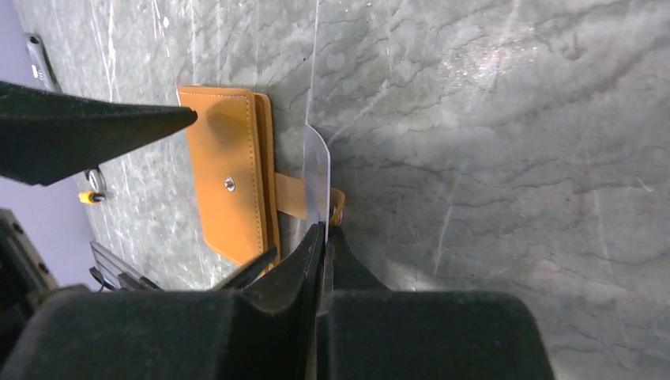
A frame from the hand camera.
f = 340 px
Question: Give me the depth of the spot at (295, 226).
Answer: 188 mm

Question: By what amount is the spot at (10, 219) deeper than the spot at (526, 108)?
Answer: 45 mm

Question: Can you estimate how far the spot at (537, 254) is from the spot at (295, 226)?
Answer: 119 mm

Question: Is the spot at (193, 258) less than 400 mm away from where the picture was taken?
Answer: yes

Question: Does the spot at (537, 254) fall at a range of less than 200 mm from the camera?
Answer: yes

